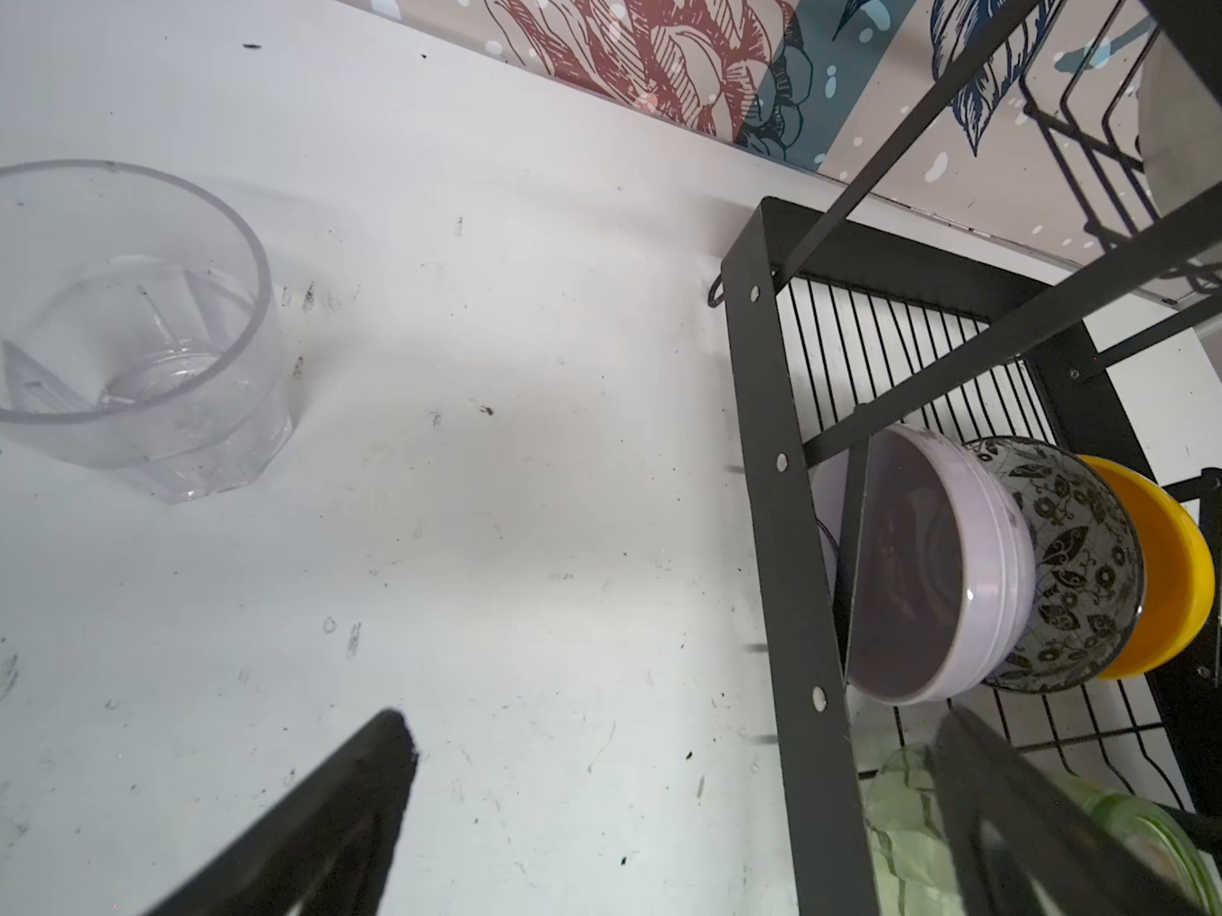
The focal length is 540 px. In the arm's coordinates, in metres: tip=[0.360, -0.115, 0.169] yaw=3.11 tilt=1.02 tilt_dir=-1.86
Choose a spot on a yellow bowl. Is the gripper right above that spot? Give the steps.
Yellow bowl: pixel (1179, 566)
Spot straight below the gripper: (517, 742)
Offset right in the image ≈ 0.276 m
Offset up in the image ≈ 0.064 m
Image right, in the arm's axes = (cos(yaw), sin(yaw)) = (cos(3.11), sin(3.11)) = (-1.000, 0.032)
Image up, in the arm's axes = (-sin(yaw), cos(yaw)) = (-0.032, -1.000)
Move = offset right × image right + offset up × image up = 0.276 × (-1.000, 0.032) + 0.064 × (-0.032, -1.000) = (-0.278, -0.055) m
Target = tip + move = (0.360, -0.115) + (-0.278, -0.055) = (0.082, -0.170) m
Distance to move = √((-0.278)² + (-0.055)²) = 0.283 m
Lined up (within 0.02 m)? 0.283 ≥ 0.02, so no
